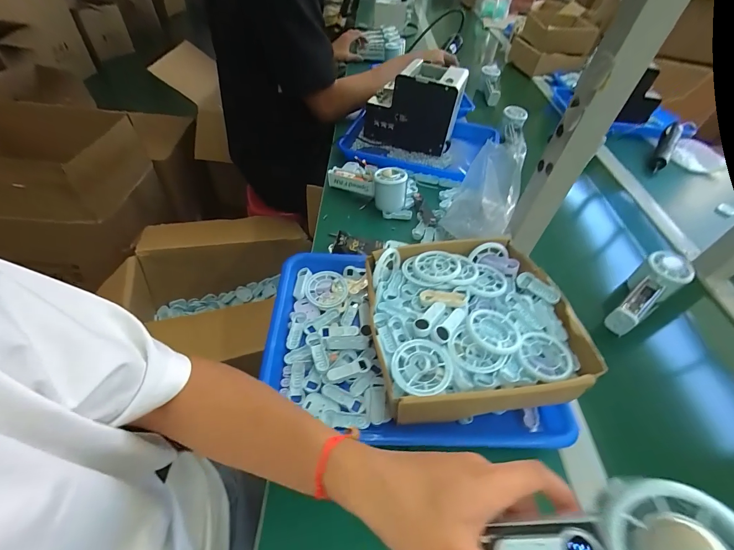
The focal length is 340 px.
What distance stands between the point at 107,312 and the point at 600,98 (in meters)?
0.498

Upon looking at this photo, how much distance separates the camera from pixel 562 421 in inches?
13.78

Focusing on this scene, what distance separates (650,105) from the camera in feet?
2.809

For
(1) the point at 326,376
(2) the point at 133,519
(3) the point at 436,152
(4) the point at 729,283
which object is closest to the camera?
(2) the point at 133,519

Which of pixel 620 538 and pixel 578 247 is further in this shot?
pixel 578 247

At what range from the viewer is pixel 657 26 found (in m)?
0.306

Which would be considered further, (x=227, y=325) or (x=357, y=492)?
(x=227, y=325)

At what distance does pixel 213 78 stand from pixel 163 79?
16.4 centimetres

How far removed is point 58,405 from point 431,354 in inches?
11.20

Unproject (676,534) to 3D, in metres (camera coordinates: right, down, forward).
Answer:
(0.143, 0.120, 0.155)

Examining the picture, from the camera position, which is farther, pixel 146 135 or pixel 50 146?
pixel 146 135

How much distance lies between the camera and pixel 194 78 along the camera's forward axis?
3.622ft

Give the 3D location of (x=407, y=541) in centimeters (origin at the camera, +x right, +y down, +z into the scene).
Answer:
(2.2, 14.8, 18.6)

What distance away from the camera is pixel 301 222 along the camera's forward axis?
1.004 m

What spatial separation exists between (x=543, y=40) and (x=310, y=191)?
0.961 meters

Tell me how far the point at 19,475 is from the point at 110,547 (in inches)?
3.72

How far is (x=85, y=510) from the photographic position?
0.678ft

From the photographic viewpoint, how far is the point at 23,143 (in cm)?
100.2

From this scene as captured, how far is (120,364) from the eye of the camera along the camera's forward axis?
0.225 metres

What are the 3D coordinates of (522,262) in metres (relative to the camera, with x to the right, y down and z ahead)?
(0.193, -0.015, 0.415)

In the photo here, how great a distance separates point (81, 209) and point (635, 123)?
1493 millimetres

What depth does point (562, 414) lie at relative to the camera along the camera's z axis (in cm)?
35.2

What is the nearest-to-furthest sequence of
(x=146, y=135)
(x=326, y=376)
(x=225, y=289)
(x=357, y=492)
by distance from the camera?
(x=357, y=492) < (x=326, y=376) < (x=225, y=289) < (x=146, y=135)
